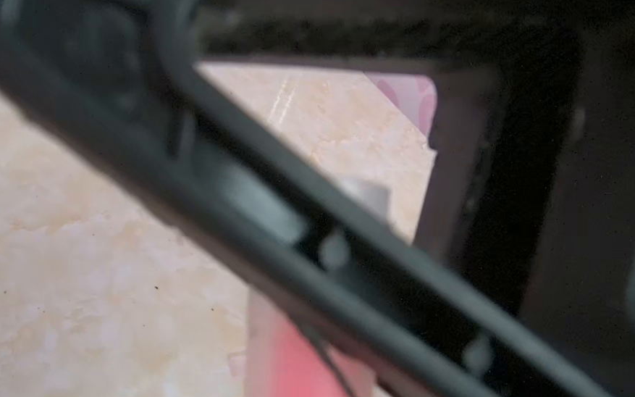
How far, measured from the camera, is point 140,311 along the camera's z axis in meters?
0.338

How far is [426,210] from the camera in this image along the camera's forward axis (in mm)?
86

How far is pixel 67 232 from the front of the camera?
0.357 m

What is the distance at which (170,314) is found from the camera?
34.7 cm

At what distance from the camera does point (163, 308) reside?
0.348 meters

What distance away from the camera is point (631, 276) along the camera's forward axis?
5.1 cm

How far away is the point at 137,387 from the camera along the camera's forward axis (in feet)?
0.979

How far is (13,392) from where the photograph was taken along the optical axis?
26.5cm
